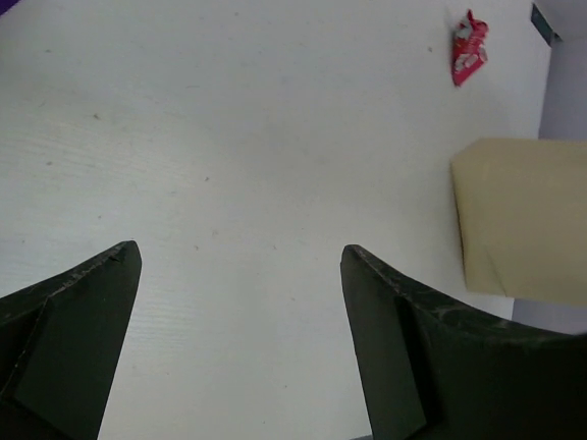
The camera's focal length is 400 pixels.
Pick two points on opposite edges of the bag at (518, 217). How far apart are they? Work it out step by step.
True size ≈ 21.5 cm
Edges: (518, 139), (518, 298)
Size in the image = 298 - 139 = 159 px
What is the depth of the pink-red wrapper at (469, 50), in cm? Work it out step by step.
True size ≈ 8.7 cm
Edges: (467, 78), (472, 12)
Size in the image = √((472 - 467)² + (78 - 12)²) = 66 px
Depth = focal length × true size / size in the image = 400 × 8.7 / 66 = 52.7 cm
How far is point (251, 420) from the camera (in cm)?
36.6
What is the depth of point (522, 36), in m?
0.66
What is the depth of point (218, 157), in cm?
32.6
